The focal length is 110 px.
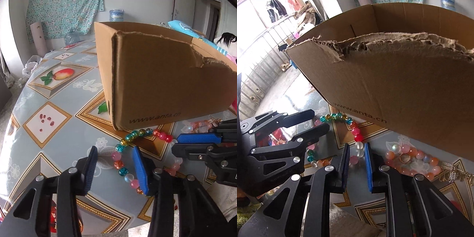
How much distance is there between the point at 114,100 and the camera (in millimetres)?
99

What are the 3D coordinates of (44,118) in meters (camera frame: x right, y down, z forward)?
(-0.119, -0.001, 0.152)

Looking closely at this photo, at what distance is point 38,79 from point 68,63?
9.8 cm

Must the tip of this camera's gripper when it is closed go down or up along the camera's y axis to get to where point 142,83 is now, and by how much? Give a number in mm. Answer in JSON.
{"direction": "up", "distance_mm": 68}

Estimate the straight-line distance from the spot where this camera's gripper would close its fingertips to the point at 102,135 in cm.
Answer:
2.6

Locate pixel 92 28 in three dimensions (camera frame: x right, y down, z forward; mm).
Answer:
(-445, -1631, 1493)

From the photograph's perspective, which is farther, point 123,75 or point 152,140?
point 152,140

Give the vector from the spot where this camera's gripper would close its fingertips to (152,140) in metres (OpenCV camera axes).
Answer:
(0.051, -0.012, 0.011)

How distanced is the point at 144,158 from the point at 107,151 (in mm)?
50

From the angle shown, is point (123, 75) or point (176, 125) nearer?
point (123, 75)

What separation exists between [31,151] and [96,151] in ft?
0.323

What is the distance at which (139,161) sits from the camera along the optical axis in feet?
0.302

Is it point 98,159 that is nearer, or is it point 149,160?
point 149,160

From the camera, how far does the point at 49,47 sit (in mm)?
1425

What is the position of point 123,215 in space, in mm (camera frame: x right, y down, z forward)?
(7, 99, 83)

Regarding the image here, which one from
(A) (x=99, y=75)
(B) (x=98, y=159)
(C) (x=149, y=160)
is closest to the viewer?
(C) (x=149, y=160)

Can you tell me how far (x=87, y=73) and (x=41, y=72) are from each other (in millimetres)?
153

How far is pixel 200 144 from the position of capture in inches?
3.68

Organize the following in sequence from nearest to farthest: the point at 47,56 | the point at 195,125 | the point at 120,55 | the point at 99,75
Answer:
the point at 120,55 → the point at 195,125 → the point at 99,75 → the point at 47,56

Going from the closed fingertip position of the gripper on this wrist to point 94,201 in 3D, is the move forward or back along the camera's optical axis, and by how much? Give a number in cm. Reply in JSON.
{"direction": "back", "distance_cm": 3.8}

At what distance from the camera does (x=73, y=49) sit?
13.96 inches

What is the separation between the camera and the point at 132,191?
0.329ft

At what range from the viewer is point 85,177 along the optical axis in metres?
0.070

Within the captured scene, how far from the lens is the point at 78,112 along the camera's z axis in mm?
162

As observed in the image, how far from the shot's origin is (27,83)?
223mm

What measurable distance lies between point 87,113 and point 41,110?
0.290 feet

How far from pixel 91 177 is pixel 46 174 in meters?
0.069
